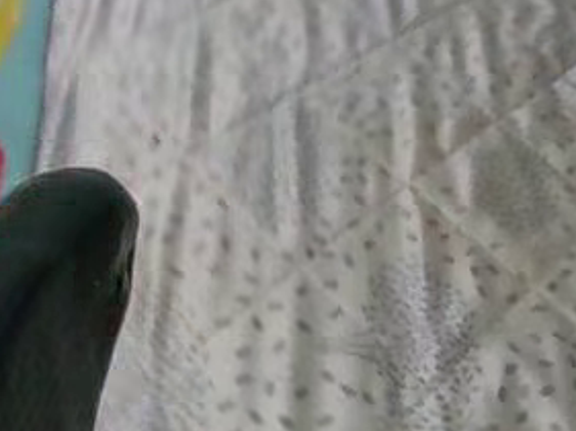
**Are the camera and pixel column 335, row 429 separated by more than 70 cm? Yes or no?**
No.

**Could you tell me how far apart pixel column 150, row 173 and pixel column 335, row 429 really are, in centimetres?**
17.6 cm.

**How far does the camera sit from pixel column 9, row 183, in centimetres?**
45.3 cm.

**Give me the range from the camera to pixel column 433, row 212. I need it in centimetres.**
50.7 cm.

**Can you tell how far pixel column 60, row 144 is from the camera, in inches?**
18.7 in.

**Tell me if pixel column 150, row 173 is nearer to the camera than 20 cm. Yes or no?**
No.

